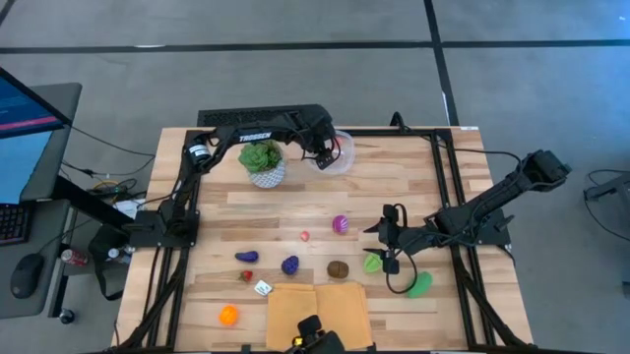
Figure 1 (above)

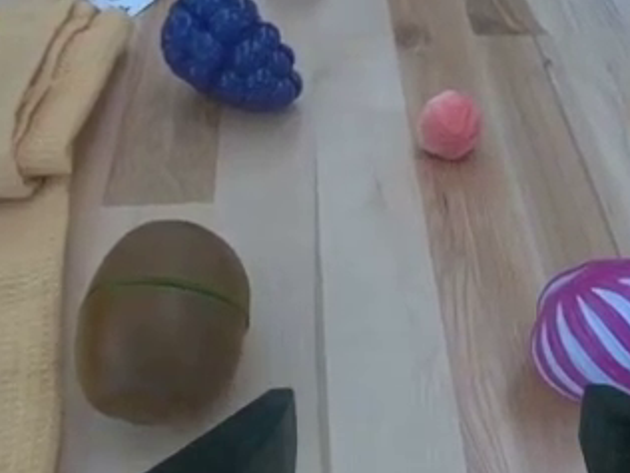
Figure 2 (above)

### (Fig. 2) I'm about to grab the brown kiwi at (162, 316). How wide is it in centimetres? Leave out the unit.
4.9

